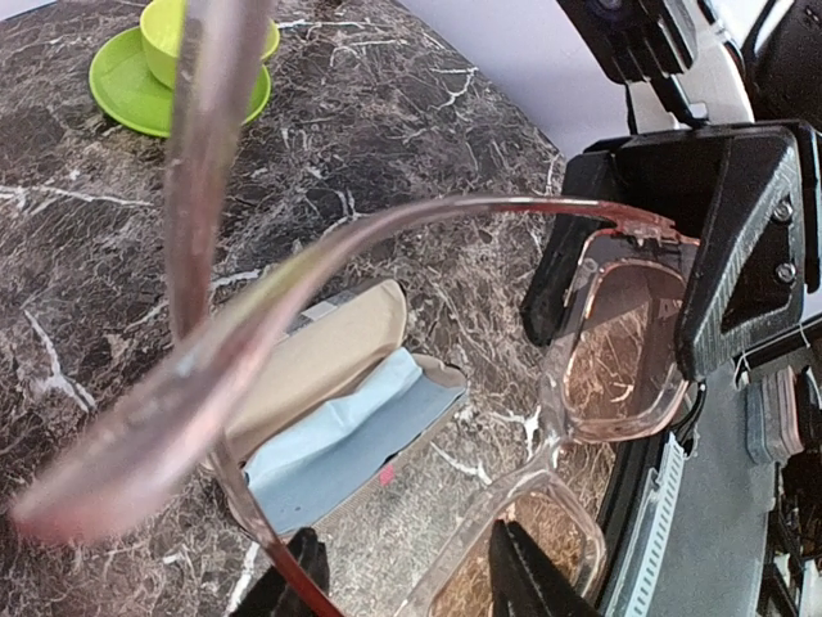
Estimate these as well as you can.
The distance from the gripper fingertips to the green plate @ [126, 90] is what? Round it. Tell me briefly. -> That's about 0.34 metres.
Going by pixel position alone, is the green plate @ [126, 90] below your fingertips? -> No.
